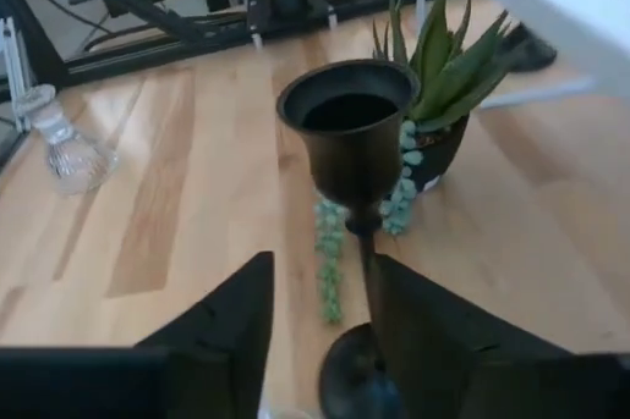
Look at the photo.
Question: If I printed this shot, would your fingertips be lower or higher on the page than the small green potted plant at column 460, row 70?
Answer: lower

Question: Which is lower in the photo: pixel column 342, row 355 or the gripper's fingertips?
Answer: pixel column 342, row 355

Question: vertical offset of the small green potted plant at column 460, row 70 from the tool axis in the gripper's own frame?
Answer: up 1.9in

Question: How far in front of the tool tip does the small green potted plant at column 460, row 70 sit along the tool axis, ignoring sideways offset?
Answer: 5.0in

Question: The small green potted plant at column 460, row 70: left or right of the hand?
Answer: right

